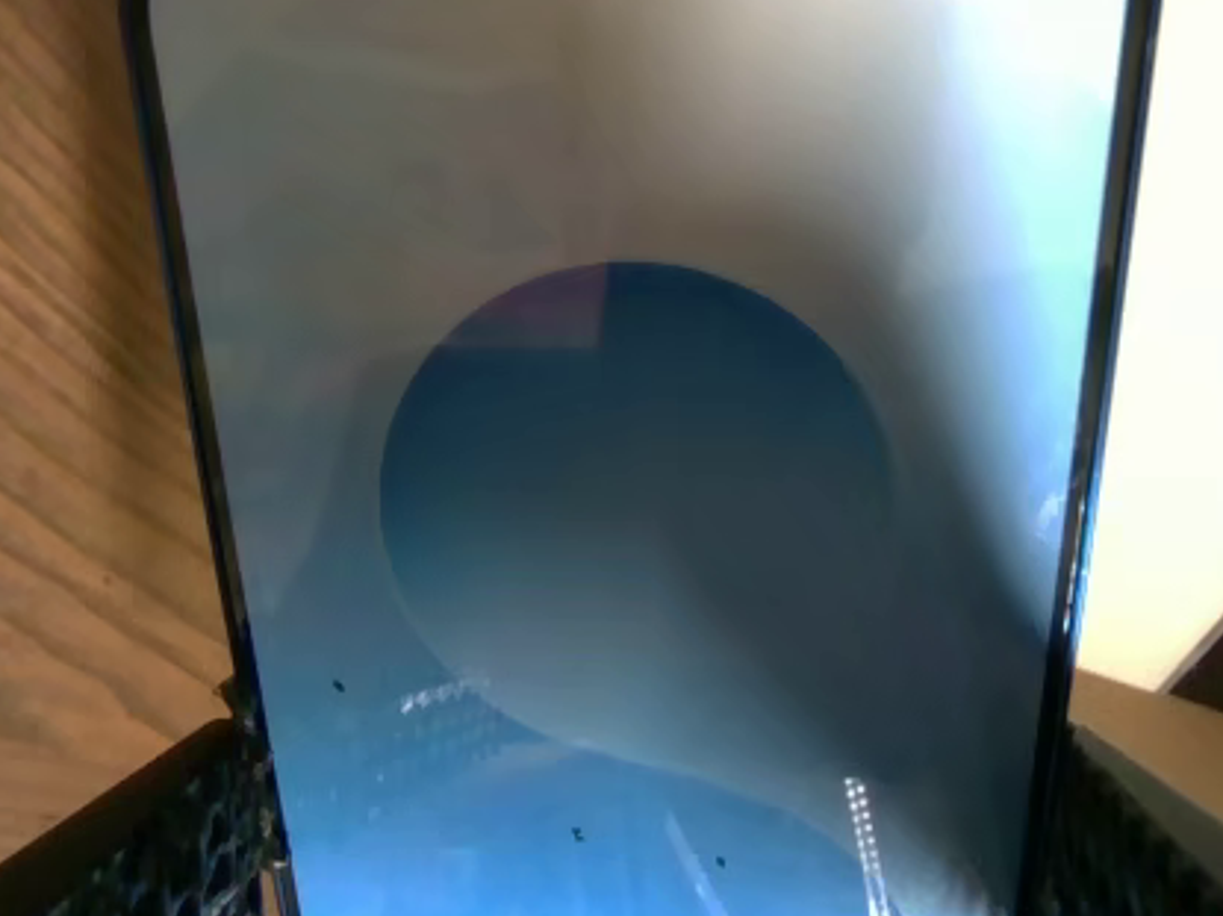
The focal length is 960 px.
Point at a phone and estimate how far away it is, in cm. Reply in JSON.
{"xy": [640, 189], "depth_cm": 7.1}
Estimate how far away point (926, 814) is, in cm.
8.7
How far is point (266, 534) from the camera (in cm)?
8.0
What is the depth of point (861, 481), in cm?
7.8
